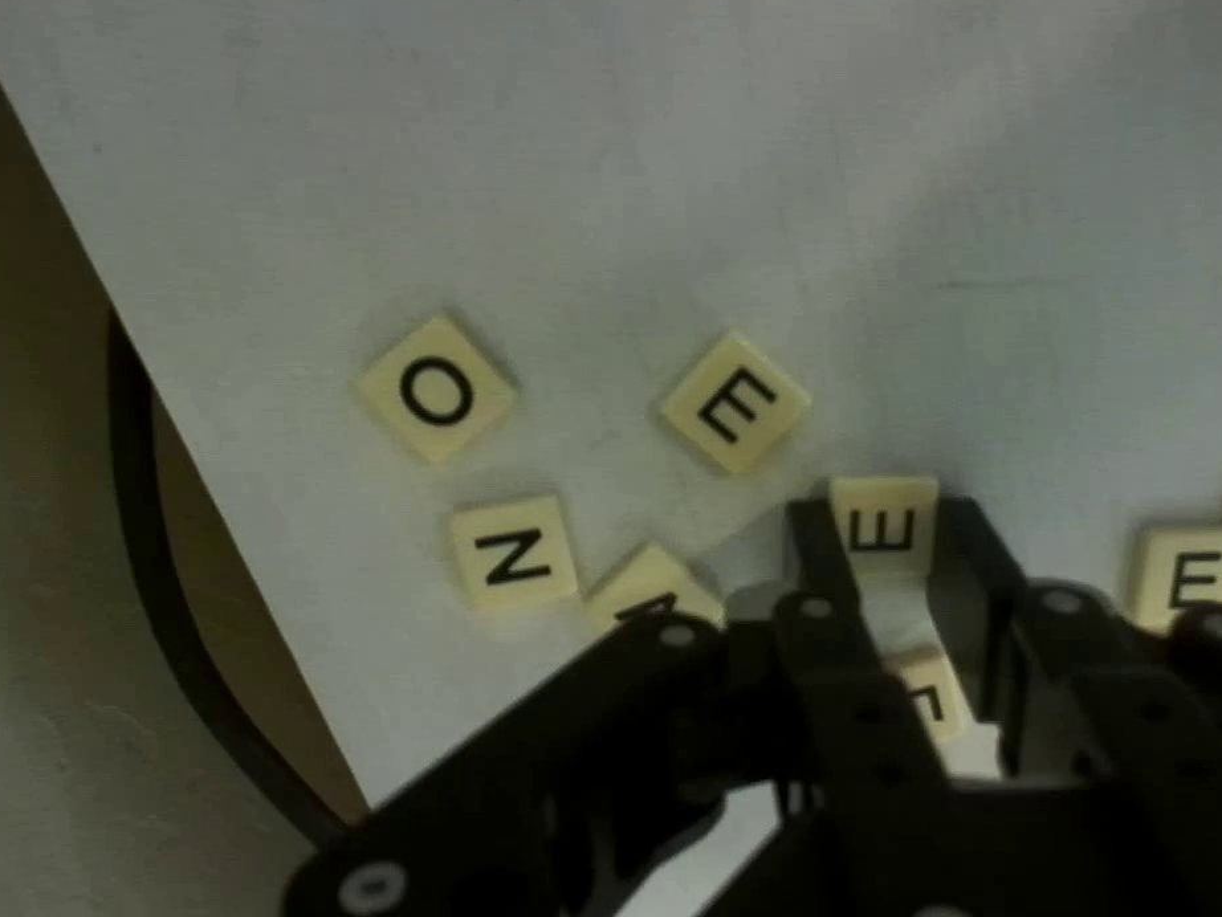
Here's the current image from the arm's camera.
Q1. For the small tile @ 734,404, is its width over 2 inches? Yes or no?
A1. no

